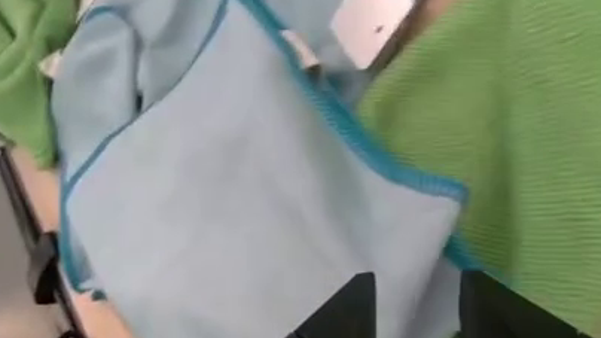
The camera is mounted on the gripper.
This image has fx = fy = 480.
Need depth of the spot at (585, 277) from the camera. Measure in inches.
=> 5.2 in.
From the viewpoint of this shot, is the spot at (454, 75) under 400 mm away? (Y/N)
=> Y.
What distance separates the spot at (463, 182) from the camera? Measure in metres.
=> 0.166 m.
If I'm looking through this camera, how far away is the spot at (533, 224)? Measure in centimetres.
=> 14.3 cm.
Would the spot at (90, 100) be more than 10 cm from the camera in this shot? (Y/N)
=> Y.
